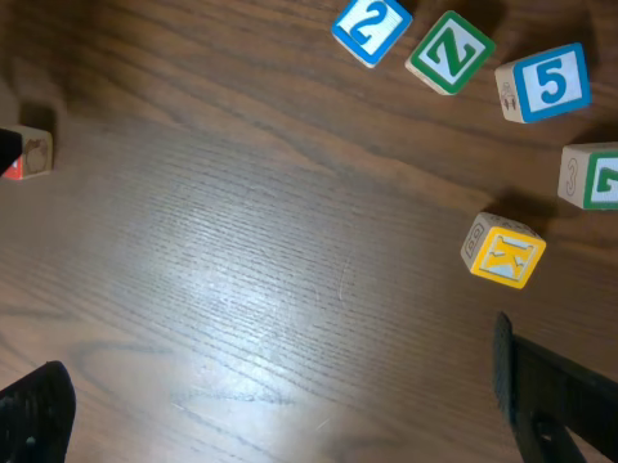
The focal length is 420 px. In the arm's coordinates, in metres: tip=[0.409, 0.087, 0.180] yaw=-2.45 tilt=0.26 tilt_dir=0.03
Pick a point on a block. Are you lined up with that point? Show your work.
Block: pixel (502, 248)
Spot straight below the gripper: (329, 208)
Error right in the picture: about 0.097 m
Error up in the picture: about -0.011 m
Picture right, in the arm's axes = (cos(yaw), sin(yaw)) = (cos(-2.45), sin(-2.45)) = (-0.770, -0.638)
Picture up, in the arm's axes = (-sin(yaw), cos(yaw)) = (0.638, -0.770)
Move = error right * picture right + error up * picture up = 0.097 * (-0.770, -0.638) + (-0.011) * (0.638, -0.770) = (-0.082, -0.053) m
New position = tip + move = (0.409, 0.087) + (-0.082, -0.053) = (0.327, 0.034) m
Distance to move = sqrt((-0.082)^2 + (-0.053)^2) = 0.098 m
Lined up (within 0.02 m)? 0.098 >= 0.02, so no
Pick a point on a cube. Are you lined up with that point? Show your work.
Cube: pixel (609, 171)
Spot straight below the gripper: (329, 208)
Error right in the picture: about 0.139 m
Error up in the picture: about 0.033 m
Picture right, in the arm's axes = (cos(yaw), sin(yaw)) = (cos(-2.45), sin(-2.45)) = (-0.770, -0.638)
Picture up, in the arm's axes = (-sin(yaw), cos(yaw)) = (0.638, -0.770)
Move = error right * picture right + error up * picture up = 0.139 * (-0.770, -0.638) + 0.033 * (0.638, -0.770) = (-0.086, -0.114) m
New position = tip + move = (0.409, 0.087) + (-0.086, -0.114) = (0.323, -0.027) m
Distance to move = sqrt((-0.086)^2 + (-0.114)^2) = 0.143 m
Lined up (within 0.02 m)? 0.143 >= 0.02, so no
